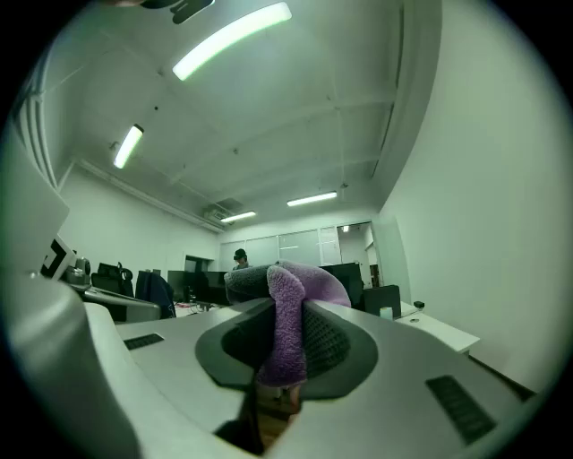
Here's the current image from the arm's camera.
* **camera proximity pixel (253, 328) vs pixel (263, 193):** Pixel (253, 328).
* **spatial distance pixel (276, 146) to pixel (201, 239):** 13 feet.
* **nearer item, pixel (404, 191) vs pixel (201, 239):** Pixel (404, 191).
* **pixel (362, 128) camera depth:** 7 feet.
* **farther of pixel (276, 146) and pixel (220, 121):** Pixel (276, 146).
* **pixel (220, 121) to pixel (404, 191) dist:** 11 feet.
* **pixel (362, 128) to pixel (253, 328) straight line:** 11 feet.
